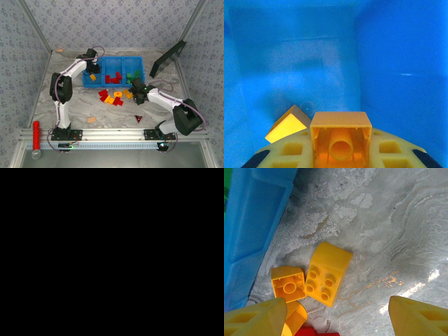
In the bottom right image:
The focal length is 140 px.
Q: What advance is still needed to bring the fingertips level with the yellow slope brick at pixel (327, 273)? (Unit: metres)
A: around 0.032 metres
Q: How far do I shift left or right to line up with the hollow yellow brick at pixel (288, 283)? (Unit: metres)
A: 0.053 metres left
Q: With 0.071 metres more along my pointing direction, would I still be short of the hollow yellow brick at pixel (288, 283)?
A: no
